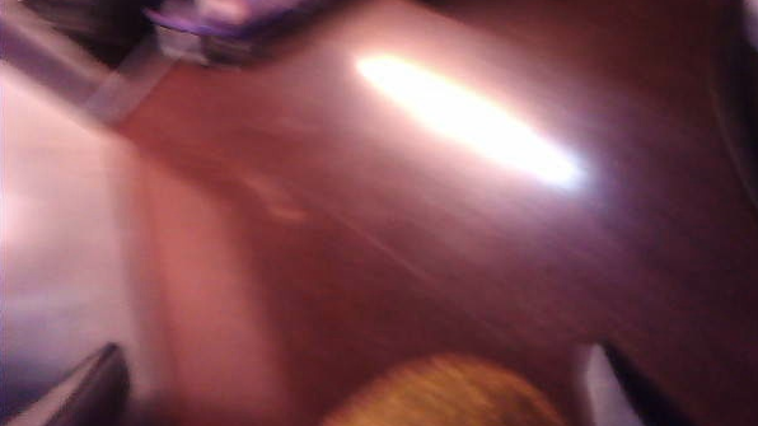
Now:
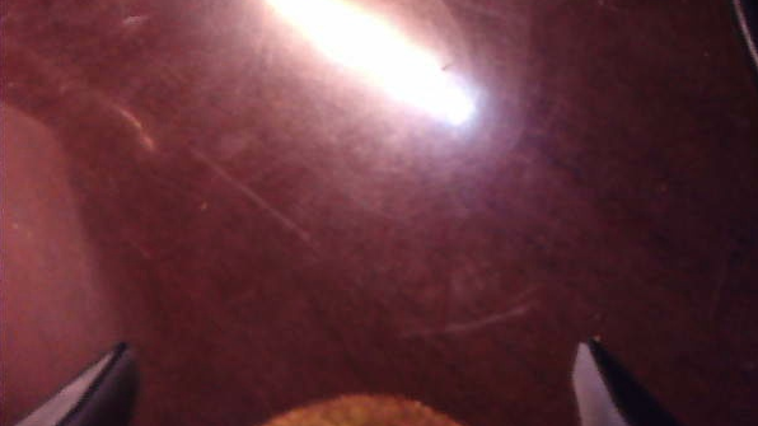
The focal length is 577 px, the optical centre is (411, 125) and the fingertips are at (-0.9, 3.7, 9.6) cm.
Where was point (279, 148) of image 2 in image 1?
[391, 208]
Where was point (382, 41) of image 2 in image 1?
[468, 132]
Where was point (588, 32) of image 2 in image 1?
[620, 124]
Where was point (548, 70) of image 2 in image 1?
[589, 151]
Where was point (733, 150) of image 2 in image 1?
[724, 209]
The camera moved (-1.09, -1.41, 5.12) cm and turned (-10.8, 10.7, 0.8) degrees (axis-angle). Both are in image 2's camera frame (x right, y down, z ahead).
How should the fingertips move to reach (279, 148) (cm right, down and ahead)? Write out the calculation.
Same point in image 1: (391, 208)
Lens distortion: small
Without the rotation = (391, 208) rotated by (10.8, -10.7, -0.8) degrees = (282, 100)
Disparity in y = 100 - 148 = -48 px
Pixels from centre = 100 - 125 = -25 px
Depth = (focal length * move down - pixels from centre * move ahead) / disparity = (577 * (-1.41) - (-25) * 5.12) / (-48) = (-813.57 - (-128)) / (-48) = -685.57 / (-48) = 14.3 cm
Right of the camera = (x - centre x) * depth / focal length = (279 - 411) * 14.3 / 577 = -3.3 cm
Down from the camera = (y - centre y) * depth / focal length = (148 - 125) * 14.3 / 577 = 0.6 cm
Offset = (right, down, depth) - fingertips = (-3.3, 0.6, 14.3) - (-0.9, 3.7, 9.6) = (-2.4, -3.1, 4.7) cm
If I closed now, would that point be between the fingertips? no
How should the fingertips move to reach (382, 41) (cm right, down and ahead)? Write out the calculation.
Same point in image 1: (468, 132)
Lens distortion: small
Without the rotation = (468, 132) rotated by (10.8, -10.7, -0.8) degrees = (359, 22)
Disparity in x = 359 - 382 = -23 px
Pixels from centre = 359 - 411 = -52 px
Depth = (focal length * move right - pixels from centre * move ahead) / disparity = (577 * (-1.09) - (-52) * 5.12) / (-23) = (-628.93 - (-266.24)) / (-23) = -362.69 / (-23) = 15.8 cm
Right of the camera = (x - centre x) * depth / focal length = (382 - 411) * 15.8 / 577 = -0.8 cm
Down from the camera = (y - centre y) * depth / focal length = (41 - 125) * 15.8 / 577 = -2.3 cm
Offset = (right, down, depth) - fingertips = (-0.8, -2.3, 15.8) - (-0.9, 3.7, 9.6) = (0.1, -6.0, 6.2) cm
If I closed now, would that point be between the fingertips? no
